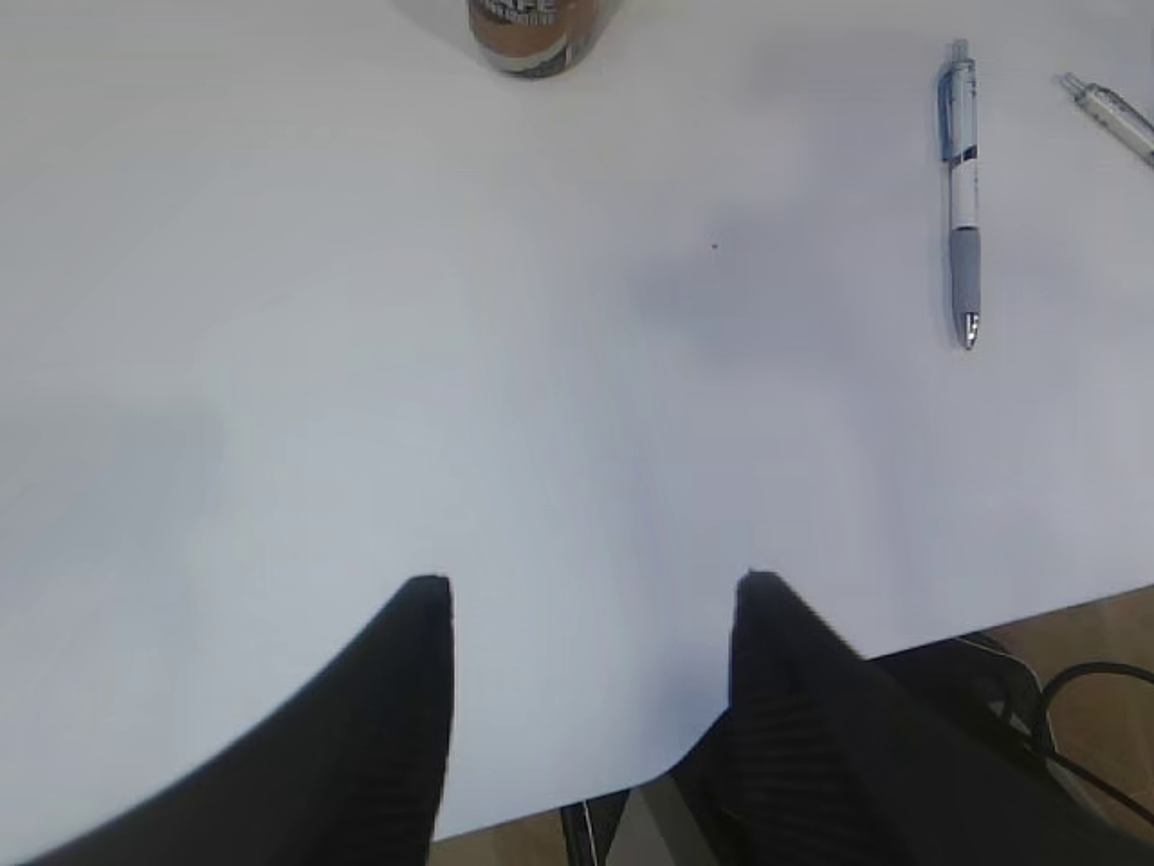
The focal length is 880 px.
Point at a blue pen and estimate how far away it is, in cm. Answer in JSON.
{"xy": [965, 181], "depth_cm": 40.9}
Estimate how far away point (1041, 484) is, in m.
0.398
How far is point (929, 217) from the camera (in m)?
0.415
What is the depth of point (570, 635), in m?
0.374
